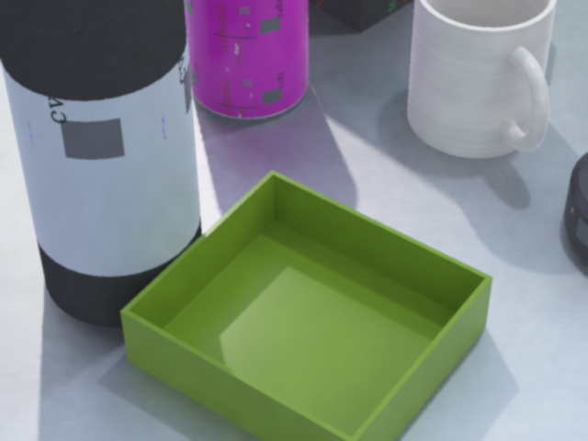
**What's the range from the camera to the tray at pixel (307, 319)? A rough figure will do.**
I'd say 0.72m.

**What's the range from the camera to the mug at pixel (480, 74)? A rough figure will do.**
I'd say 0.77m.

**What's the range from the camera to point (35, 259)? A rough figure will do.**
I'd say 0.76m.

